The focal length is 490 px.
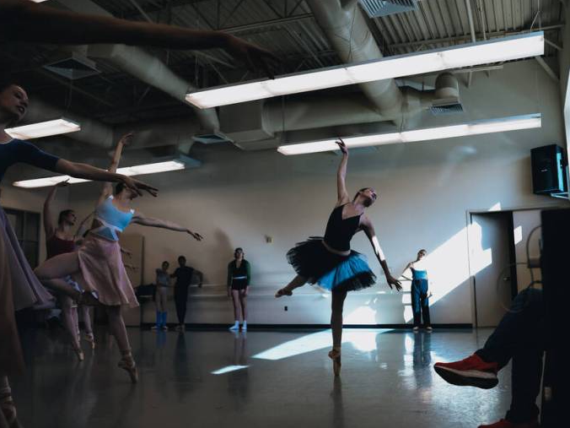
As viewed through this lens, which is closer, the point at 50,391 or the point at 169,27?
the point at 169,27

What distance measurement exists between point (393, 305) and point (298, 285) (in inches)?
225

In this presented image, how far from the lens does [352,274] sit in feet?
14.0

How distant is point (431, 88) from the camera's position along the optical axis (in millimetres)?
9276

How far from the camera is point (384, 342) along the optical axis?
664 centimetres

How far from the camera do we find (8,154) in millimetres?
2011

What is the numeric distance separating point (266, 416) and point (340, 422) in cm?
41

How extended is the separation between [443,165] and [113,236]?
7284 mm

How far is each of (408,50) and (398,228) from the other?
11.1ft

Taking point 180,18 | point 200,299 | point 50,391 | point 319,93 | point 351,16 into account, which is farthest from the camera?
point 200,299

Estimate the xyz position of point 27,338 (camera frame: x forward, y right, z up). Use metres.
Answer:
(7.84, -3.93, -1.93)

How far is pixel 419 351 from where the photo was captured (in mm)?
5371

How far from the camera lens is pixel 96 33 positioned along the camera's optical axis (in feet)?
3.69

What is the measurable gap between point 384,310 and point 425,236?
1.68 metres

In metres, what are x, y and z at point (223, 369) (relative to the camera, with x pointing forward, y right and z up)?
(4.35, -0.54, -1.37)

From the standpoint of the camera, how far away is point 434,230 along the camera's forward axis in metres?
9.51

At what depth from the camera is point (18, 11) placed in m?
1.09

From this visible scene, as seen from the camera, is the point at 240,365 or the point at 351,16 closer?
the point at 240,365

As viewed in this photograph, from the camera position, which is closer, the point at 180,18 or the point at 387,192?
the point at 180,18

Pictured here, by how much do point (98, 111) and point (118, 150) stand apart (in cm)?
817

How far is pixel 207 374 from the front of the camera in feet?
13.3

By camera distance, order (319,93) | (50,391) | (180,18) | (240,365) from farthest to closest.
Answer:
(319,93) > (180,18) > (240,365) > (50,391)

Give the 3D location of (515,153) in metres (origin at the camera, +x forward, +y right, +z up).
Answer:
(9.01, 4.33, 1.14)
